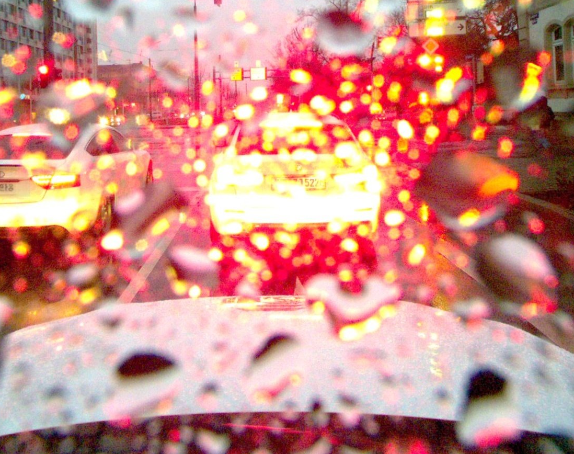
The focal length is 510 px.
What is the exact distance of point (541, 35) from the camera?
1675 cm

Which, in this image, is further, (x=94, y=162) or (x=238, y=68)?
(x=238, y=68)

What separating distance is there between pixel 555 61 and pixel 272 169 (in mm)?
15361

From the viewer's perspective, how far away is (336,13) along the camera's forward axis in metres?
15.9

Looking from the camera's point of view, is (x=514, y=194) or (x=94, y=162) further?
(x=514, y=194)

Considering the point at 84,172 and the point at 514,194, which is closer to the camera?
the point at 84,172

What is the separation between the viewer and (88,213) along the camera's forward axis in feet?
17.9

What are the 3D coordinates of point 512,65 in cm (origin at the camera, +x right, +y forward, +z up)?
(688, 1538, 490)

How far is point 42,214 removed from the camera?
5.10 meters

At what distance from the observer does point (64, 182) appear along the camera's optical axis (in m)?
5.22

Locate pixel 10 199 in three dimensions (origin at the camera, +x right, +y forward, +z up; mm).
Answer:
(-2851, 5089, 274)

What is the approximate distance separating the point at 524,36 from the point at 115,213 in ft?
54.8

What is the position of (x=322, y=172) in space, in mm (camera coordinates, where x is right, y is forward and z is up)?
(325, 5049, 545)

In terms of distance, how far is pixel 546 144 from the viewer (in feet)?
46.4

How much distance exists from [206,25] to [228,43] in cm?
375

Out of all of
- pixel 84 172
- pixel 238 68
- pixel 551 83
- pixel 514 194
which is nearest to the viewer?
pixel 84 172

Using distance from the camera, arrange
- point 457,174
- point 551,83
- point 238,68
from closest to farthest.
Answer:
point 457,174 < point 551,83 < point 238,68

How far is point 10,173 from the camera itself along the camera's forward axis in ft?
16.6

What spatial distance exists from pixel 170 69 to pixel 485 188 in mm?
42173

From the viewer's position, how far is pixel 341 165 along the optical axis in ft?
16.5

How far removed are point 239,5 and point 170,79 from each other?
75.6 feet

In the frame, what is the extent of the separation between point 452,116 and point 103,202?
34.9 meters

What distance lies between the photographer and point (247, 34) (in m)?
64.7
